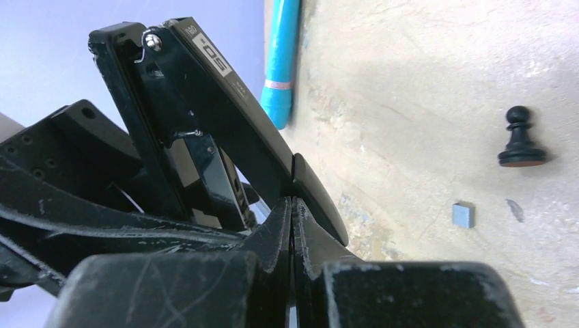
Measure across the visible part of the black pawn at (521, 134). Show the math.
Actual size ~ 3.3 cm
Edges: (521, 106), (521, 166)
Size in the image = 166 - 106 = 60 px
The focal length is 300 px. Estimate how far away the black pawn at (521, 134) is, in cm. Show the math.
Distance = focal length * actual size / size in the image = 300 * 3.3 / 60 = 16.5 cm
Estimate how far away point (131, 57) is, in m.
0.115
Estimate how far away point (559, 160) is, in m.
0.152
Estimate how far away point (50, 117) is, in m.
0.162
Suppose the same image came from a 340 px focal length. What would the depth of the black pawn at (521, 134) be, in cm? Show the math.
Distance = focal length * actual size / size in the image = 340 * 3.3 / 60 = 18.7 cm
